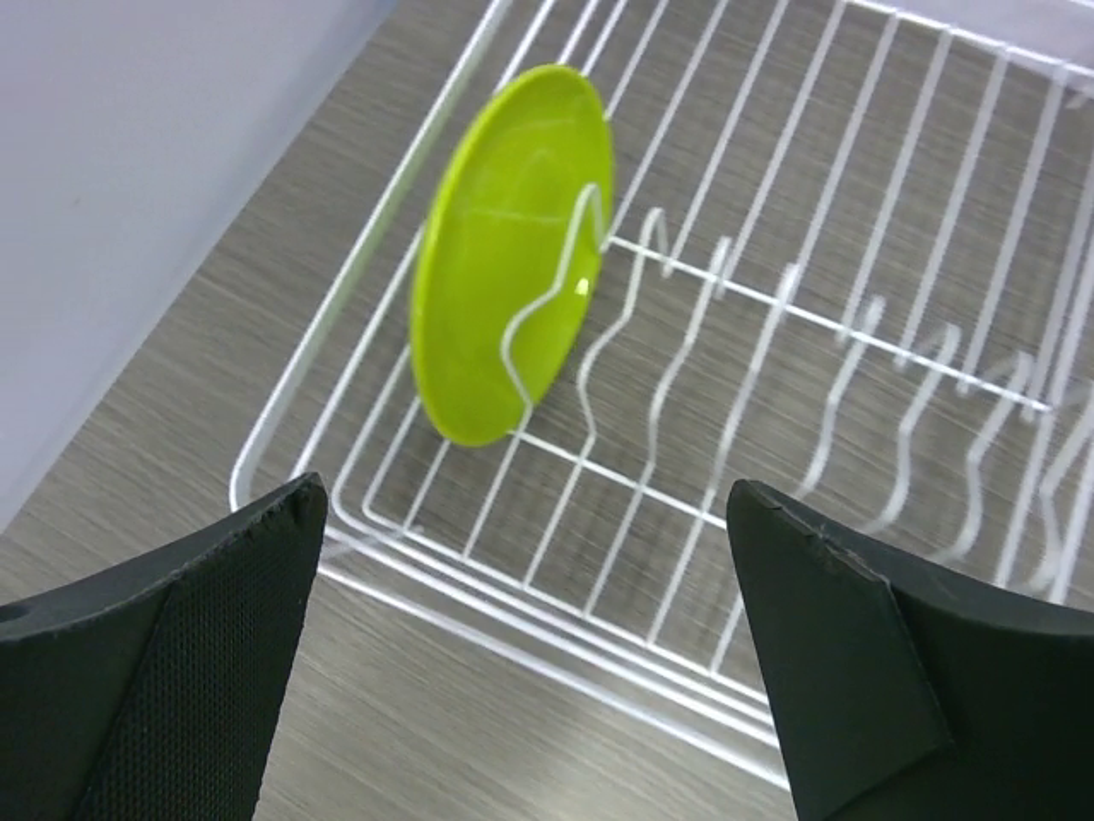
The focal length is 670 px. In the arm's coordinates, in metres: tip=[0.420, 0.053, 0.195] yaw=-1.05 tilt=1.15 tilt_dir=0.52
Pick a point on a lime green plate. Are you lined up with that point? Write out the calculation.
Lime green plate: at (537, 144)
Going straight down, the gripper lands at: (539, 553)
Gap right in the picture ≈ 0.000 m
Gap up in the picture ≈ 0.139 m
Picture right, in the arm's axes = (cos(yaw), sin(yaw)) = (cos(-1.05), sin(-1.05)) = (0.498, -0.867)
Picture up, in the arm's axes = (-sin(yaw), cos(yaw)) = (0.867, 0.498)
Move = gap right × picture right + gap up × picture up = 0.000 × (0.498, -0.867) + 0.139 × (0.867, 0.498) = (0.121, 0.069) m
Goal = tip + move = (0.420, 0.053) + (0.121, 0.069) = (0.541, 0.122) m
Length of the move = √(0.121² + 0.069²) = 0.139 m
Lined up (within 0.02 m)? 0.139 ≥ 0.02, so no
